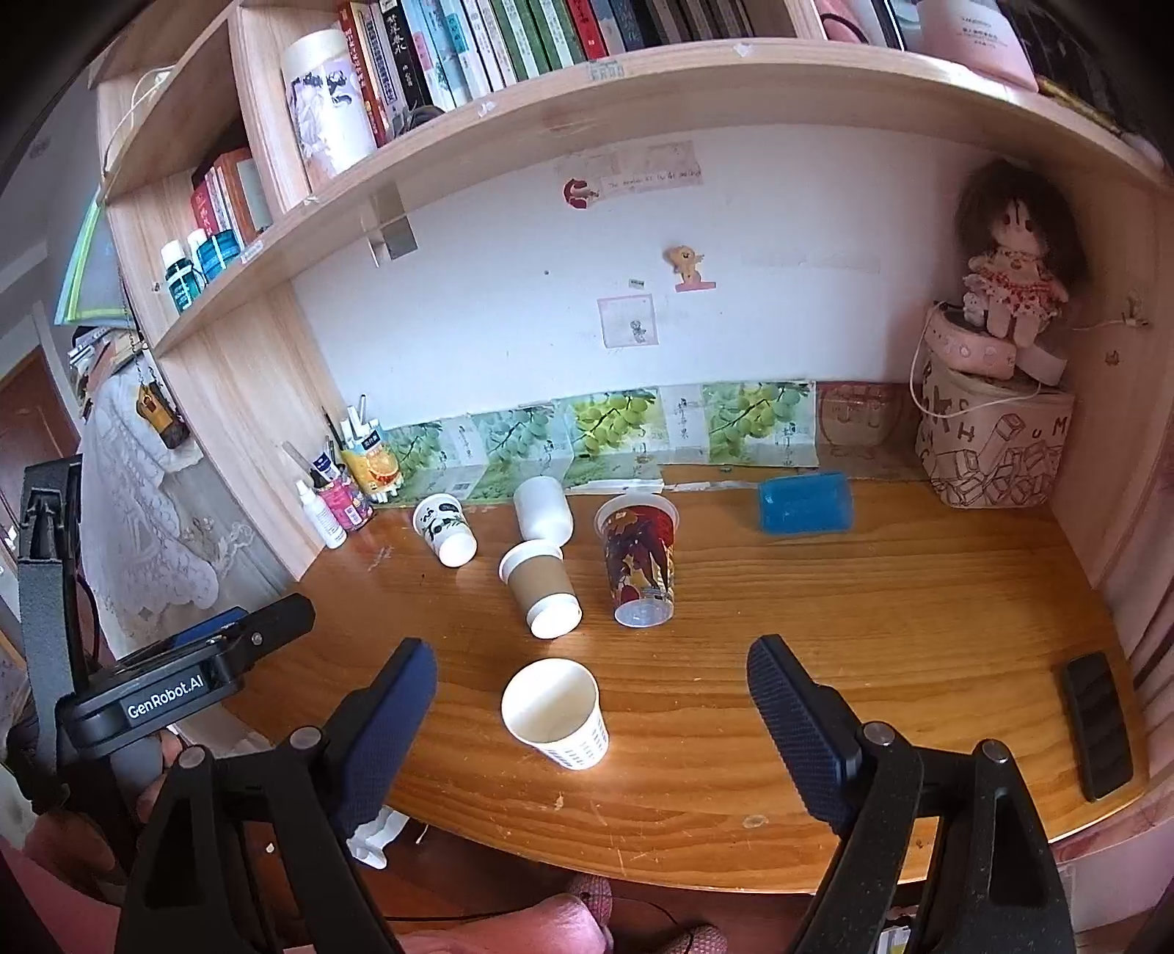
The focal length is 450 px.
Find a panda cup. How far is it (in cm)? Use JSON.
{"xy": [445, 530], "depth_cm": 54.9}
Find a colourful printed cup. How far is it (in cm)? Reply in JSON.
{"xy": [639, 561], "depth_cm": 41.6}
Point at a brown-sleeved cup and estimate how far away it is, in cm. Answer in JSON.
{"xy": [540, 587], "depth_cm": 43.2}
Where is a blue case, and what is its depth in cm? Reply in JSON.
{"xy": [804, 503], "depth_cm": 44.5}
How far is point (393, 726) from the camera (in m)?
0.08
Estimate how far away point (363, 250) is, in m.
0.54
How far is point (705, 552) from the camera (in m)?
0.49
